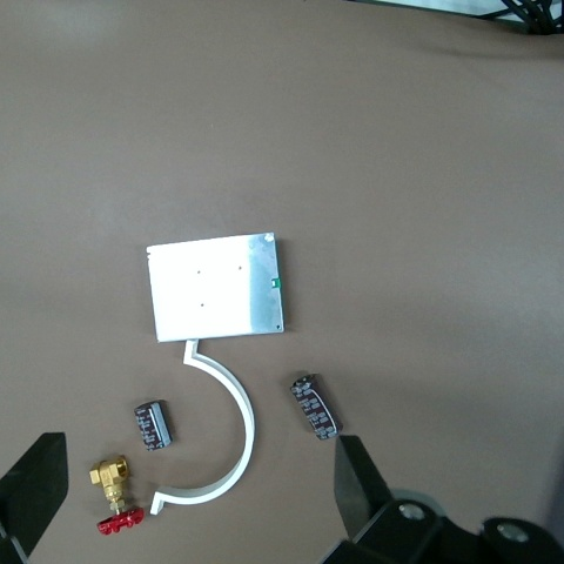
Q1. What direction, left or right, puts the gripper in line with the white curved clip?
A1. left

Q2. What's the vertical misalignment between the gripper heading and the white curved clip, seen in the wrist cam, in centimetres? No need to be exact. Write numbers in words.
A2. down nineteen centimetres

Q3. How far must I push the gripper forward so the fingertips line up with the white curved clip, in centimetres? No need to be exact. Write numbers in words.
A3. thirty-one centimetres

